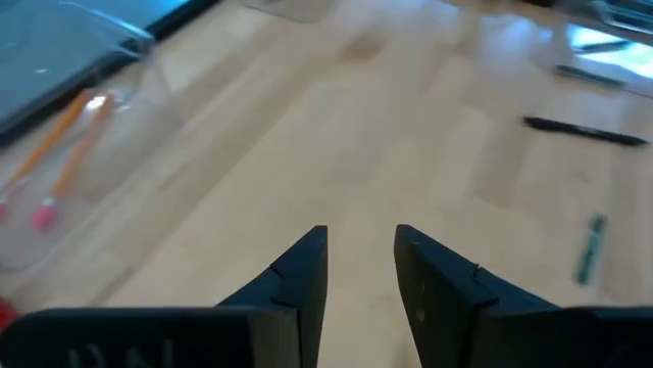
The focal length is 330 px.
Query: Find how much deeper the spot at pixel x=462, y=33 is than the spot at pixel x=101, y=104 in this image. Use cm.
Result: About 10.1 cm
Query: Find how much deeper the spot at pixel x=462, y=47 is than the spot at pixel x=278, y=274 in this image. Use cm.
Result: About 43.0 cm
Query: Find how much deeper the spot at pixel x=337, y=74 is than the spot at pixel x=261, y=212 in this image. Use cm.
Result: About 11.8 cm
